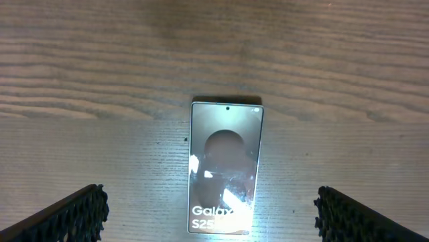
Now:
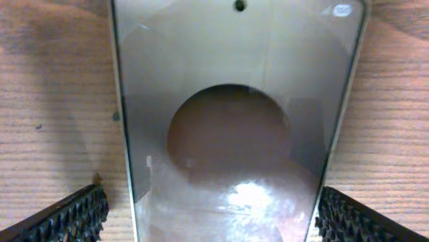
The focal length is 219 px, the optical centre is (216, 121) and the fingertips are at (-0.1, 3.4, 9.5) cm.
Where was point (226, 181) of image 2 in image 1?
[223, 163]
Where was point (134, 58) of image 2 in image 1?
[195, 121]
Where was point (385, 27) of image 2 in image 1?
[272, 113]
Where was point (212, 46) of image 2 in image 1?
[219, 118]
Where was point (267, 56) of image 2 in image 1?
[236, 122]
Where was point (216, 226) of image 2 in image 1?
[220, 181]
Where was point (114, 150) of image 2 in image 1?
[184, 152]
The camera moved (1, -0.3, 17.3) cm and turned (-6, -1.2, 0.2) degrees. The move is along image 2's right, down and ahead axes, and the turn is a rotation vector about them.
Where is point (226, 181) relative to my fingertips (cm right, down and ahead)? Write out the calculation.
Same point in image 1: (223, 163)
Lens distortion: small
Corrected for the turn = (223, 163) rotated by (6, 1.2, -0.2) degrees = (228, 140)
Parallax in y = 140 - 181 = -41 px
Pixels from centre = 140 - 121 = 19 px
Depth = (focal length * move down - pixels from centre * move ahead) / parallax = (219 * (-0.3) - 19 * 17.3) / (-41) = (-65.7 - 328.7) / (-41) = -394.4 / (-41) = 9.6 cm
Right of the camera = (x - centre x) * depth / focal length = (226 - 216) * 9.6 / 219 = 0.4 cm
Down from the camera = (y - centre y) * depth / focal length = (181 - 121) * 9.6 / 219 = 2.6 cm
Offset = (right, down, depth) - fingertips = (0.4, 2.6, 9.6) - (-0.1, 3.4, 9.5) = (0.5, -0.8, 0.1) cm
Between the fingers? yes
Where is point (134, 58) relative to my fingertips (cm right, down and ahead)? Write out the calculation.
Same point in image 1: (195, 121)
Lens distortion: small
Corrected for the turn = (195, 121) rotated by (6, 1.2, -0.2) degrees = (199, 98)
Parallax in x = 199 - 134 = 65 px
Pixels from centre = 199 - 216 = -17 px
Depth = (focal length * move right - pixels from centre * move ahead) / parallax = (219 * 1 - (-17) * 17.3) / 65 = (219 - (-294.1)) / 65 = 513.1 / 65 = 7.9 cm
Right of the camera = (x - centre x) * depth / focal length = (134 - 216) * 7.9 / 219 = -3.0 cm
Down from the camera = (y - centre y) * depth / focal length = (58 - 121) * 7.9 / 219 = -2.3 cm
Offset = (right, down, depth) - fingertips = (-3.0, -2.3, 7.9) - (-0.1, 3.4, 9.5) = (-2.9, -5.7, -1.6) cm
Between the fingers? no
